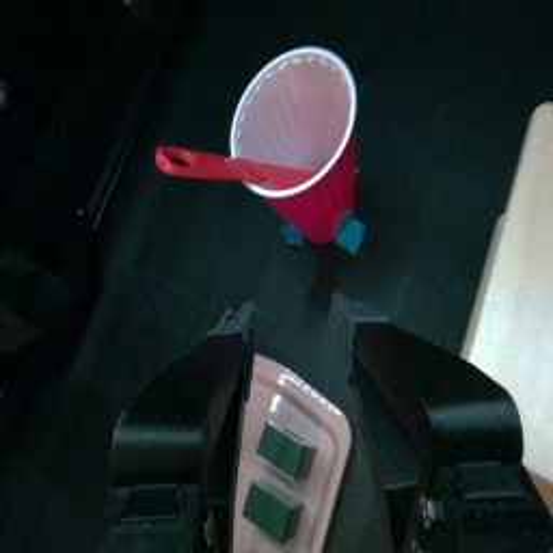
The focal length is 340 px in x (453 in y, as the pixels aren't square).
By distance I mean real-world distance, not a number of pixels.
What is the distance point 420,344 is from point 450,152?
0.891 ft

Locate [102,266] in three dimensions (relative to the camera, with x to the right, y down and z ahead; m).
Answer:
(-0.240, -0.008, 0.461)

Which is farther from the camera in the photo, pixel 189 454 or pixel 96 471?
pixel 96 471

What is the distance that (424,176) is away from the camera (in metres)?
0.321

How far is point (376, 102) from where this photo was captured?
367 mm

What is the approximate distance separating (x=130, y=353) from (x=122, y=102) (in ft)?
1.073

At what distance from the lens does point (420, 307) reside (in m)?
0.288

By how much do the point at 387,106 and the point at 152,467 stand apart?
363 mm

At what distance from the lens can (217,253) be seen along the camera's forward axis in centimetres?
39.0

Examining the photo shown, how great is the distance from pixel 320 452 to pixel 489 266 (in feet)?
0.580

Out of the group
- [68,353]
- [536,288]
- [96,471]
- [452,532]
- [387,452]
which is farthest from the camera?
[68,353]

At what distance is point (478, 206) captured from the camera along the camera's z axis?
29.4cm

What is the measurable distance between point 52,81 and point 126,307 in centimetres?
32.0

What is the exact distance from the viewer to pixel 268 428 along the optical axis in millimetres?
269

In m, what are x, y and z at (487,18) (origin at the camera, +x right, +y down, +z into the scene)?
(0.215, -0.198, 0.345)

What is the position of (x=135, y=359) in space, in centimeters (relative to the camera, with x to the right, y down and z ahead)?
(-16.6, 7.4, 39.1)

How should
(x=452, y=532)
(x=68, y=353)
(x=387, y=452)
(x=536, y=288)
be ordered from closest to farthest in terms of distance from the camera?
(x=452, y=532), (x=387, y=452), (x=536, y=288), (x=68, y=353)

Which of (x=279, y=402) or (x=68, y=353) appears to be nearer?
(x=279, y=402)

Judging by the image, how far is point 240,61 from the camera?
1.560 feet

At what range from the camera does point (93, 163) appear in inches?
20.66

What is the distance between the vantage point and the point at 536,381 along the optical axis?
0.222 m

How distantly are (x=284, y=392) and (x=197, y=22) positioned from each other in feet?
1.557

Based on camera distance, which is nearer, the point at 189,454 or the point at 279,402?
the point at 189,454
